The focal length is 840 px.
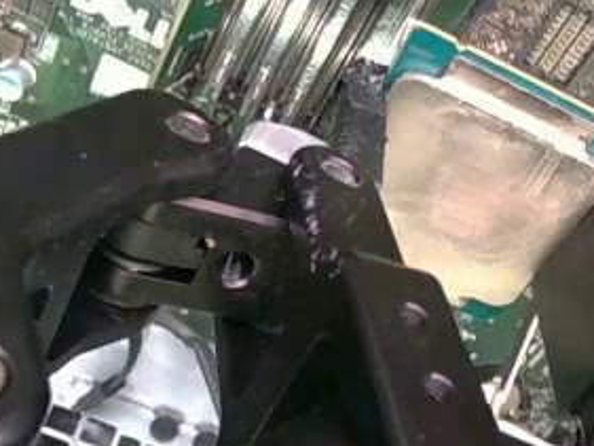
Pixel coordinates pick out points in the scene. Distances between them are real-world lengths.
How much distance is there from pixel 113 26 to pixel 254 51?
0.121 feet

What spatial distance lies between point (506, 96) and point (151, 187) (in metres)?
0.068

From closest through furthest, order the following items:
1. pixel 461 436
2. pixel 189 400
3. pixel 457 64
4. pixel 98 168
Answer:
pixel 461 436
pixel 98 168
pixel 457 64
pixel 189 400

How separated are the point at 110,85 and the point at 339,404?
16.9 cm

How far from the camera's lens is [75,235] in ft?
0.285

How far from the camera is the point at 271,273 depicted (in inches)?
4.33

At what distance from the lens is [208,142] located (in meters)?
0.107

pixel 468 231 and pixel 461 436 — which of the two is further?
pixel 468 231

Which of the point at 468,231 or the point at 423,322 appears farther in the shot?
the point at 468,231

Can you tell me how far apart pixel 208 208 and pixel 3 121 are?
15.7 cm

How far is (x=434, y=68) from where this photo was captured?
5.36 inches

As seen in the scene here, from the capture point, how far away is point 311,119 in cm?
22.7

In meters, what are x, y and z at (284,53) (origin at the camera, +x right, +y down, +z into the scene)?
(-0.003, -0.043, 0.217)

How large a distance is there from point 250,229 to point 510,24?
0.121 metres

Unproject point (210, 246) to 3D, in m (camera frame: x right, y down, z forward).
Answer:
(-0.010, 0.003, 0.108)

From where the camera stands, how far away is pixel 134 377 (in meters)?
0.312

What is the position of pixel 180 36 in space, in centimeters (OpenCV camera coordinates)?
(-2.5, -4.0, 18.8)

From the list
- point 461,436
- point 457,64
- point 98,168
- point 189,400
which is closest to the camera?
point 461,436

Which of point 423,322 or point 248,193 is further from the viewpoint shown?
point 248,193

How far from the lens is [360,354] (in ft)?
0.261

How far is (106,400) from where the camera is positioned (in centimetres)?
31.6

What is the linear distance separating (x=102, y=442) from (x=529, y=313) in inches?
6.27

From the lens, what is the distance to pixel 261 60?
218 mm
